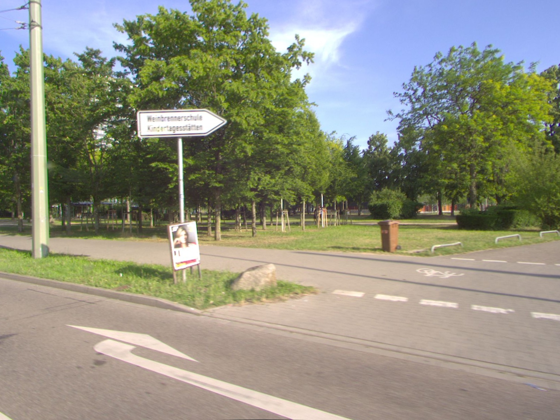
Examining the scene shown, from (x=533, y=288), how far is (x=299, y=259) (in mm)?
5047

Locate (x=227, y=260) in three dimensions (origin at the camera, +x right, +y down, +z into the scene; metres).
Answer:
(-1.45, 1.35, 9.37)

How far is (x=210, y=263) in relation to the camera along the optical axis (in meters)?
9.11

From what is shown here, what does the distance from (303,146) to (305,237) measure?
492cm

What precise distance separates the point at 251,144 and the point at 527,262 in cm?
975

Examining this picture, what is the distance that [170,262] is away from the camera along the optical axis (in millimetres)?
9287

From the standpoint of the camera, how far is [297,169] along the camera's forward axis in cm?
1373

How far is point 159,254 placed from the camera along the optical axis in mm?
10951

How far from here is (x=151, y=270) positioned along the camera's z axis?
8.11m

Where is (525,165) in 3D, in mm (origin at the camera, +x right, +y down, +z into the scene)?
(12832, -2215, 18785)

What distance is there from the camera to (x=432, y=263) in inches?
340

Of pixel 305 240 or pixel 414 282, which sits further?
pixel 305 240

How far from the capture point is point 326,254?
33.3 ft

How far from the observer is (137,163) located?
13895 mm

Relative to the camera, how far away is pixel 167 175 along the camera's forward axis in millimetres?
14096

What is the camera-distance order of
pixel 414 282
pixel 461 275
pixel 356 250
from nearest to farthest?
1. pixel 414 282
2. pixel 461 275
3. pixel 356 250

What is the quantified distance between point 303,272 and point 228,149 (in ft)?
24.1

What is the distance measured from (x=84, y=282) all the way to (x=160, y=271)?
1.59 m

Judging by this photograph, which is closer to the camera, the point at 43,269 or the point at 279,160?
the point at 43,269

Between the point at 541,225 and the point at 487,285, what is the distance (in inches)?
899

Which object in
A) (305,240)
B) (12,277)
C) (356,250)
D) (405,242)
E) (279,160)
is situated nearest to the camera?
(12,277)

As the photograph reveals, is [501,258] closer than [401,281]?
No

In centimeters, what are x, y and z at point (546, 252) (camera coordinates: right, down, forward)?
(783, 121, 1055)
